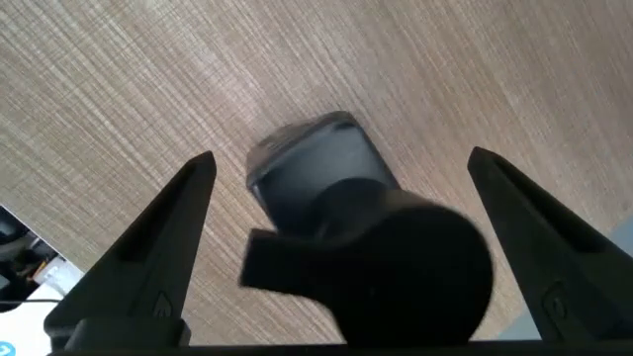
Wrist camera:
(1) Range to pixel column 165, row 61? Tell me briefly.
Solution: The camera is 0.159 metres from pixel column 165, row 61.
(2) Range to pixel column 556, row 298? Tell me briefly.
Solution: The camera is 0.078 metres from pixel column 556, row 298.
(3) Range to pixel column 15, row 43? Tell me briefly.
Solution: The camera is 0.145 metres from pixel column 15, row 43.
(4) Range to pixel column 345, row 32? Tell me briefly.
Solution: The camera is 0.175 metres from pixel column 345, row 32.
